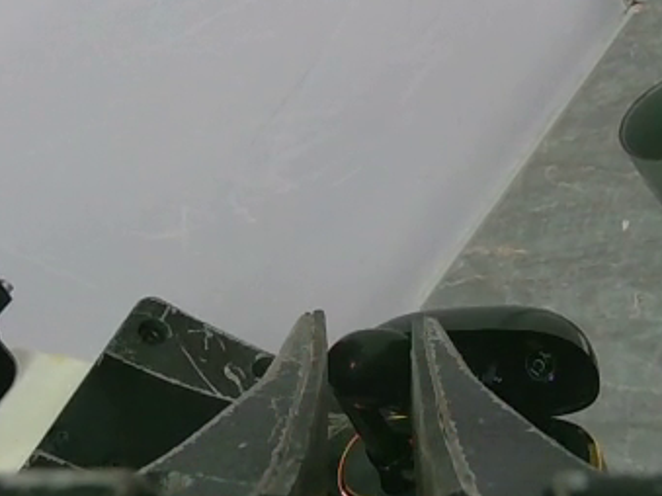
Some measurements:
From where this photo was taken, how far away is point (280, 422) (cm)? Answer: I'd estimate 9.5 cm.
Of point (305, 124) and point (38, 206), which has the smaller depth? Answer: Point (38, 206) is closer.
What distance is point (580, 86) from the camera at (cm)? Answer: I'd estimate 77.2 cm.
